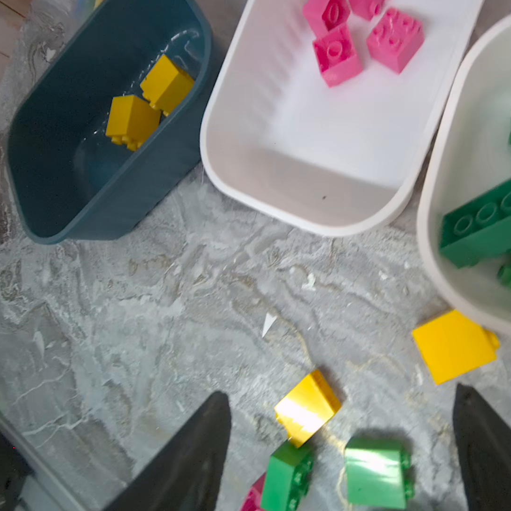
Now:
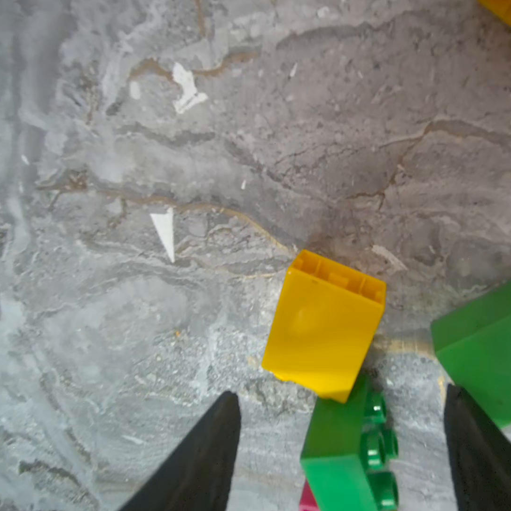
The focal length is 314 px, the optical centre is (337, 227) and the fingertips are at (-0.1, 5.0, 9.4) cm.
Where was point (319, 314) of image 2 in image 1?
[309, 399]
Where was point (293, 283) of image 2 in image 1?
[304, 381]
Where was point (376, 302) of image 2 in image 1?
[332, 411]
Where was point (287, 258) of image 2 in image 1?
[309, 368]
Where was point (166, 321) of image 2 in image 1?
[241, 359]
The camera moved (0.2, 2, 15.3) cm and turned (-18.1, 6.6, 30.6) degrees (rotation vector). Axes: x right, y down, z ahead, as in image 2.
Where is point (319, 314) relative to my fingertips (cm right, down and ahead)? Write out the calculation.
Same point in image 1: (309, 399)
Lens distortion: small, but non-square pixels can throw off triangulation
Estimated depth ≈ 9.7 cm
Right of the camera ≈ -0.6 cm
Down from the camera ≈ 2.5 cm
Offset = (right, down, depth) - fingertips = (-0.6, 2.5, 9.7) - (-0.1, 5.0, 9.4) = (-0.5, -2.5, 0.3) cm
Is that point where the fingertips would close? no
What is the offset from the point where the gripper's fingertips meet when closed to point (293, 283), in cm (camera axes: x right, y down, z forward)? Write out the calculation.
Same point in image 1: (304, 381)
Lens distortion: small, but non-square pixels can throw off triangulation
Estimated depth ≈ 9.6 cm
Right of the camera = (x - centre x) · depth / focal length = (293 - 337) · 9.6 / 314 = -1.3 cm
Down from the camera = (y - centre y) · depth / focal length = (283 - 227) · 9.6 / 314 = 1.7 cm
Offset = (right, down, depth) - fingertips = (-1.3, 1.7, 9.6) - (-0.1, 5.0, 9.4) = (-1.2, -3.3, 0.2) cm
Is that point where the fingertips would close? no
